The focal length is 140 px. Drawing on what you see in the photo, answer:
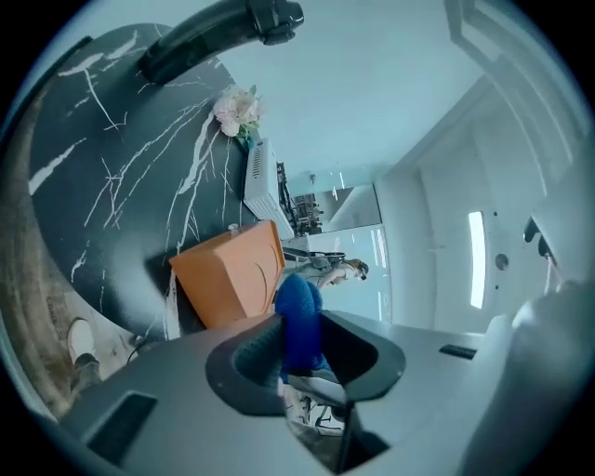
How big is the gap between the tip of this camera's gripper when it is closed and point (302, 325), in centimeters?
2.5

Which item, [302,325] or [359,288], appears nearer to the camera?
[302,325]

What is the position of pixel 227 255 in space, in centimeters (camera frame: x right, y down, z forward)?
(-8.7, 1.7, 15.8)

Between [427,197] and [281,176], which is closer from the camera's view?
[281,176]

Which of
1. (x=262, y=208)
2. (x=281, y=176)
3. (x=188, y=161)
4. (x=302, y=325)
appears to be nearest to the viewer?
(x=302, y=325)

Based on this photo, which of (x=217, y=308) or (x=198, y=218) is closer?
(x=217, y=308)

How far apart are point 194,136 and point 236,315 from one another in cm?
30.9

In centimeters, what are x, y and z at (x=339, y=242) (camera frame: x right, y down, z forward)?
(83.7, 2.9, 285.1)

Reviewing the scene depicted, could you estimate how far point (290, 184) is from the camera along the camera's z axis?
7.412ft

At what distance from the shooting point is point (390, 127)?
1.125 metres

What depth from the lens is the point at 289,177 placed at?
202.1 centimetres

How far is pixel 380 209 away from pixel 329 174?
54.28 inches

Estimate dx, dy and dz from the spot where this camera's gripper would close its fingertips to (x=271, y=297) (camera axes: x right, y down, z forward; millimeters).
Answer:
(-66, 64, 168)

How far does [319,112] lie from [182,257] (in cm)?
140.2

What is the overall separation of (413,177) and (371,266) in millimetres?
2283

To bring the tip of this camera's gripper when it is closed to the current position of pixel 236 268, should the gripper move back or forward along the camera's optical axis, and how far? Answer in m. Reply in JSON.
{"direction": "forward", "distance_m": 0.064}

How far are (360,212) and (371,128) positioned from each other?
2.346 meters

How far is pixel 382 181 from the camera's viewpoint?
2652 mm

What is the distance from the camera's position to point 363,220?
3.208 m

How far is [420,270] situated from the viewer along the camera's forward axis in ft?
8.186

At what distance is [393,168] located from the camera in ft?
7.639

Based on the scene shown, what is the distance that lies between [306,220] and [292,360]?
4069 millimetres

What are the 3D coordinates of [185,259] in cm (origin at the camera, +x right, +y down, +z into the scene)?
(-13.1, 2.2, 13.5)

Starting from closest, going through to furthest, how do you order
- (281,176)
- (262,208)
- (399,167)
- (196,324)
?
1. (196,324)
2. (262,208)
3. (281,176)
4. (399,167)

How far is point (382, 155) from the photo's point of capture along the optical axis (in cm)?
170.0

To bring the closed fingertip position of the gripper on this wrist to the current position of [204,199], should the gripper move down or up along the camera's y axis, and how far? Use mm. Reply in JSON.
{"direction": "up", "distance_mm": 127}

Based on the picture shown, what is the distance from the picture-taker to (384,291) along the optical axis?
8.928 feet
